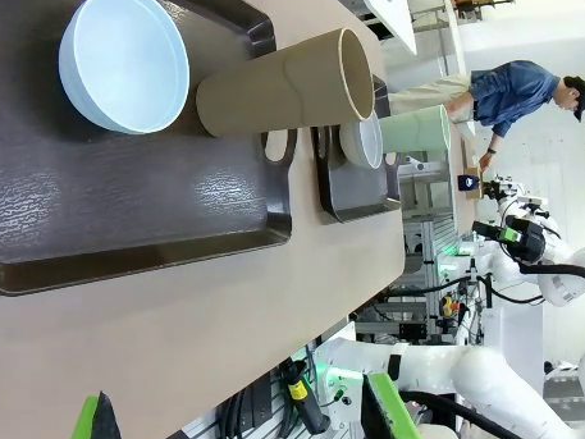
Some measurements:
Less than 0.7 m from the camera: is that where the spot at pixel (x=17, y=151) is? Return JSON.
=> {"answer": true}
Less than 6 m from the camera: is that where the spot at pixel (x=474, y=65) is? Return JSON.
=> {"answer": true}
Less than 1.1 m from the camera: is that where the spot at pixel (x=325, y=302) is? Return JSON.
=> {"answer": true}
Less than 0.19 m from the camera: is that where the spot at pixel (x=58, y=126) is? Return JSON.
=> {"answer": false}
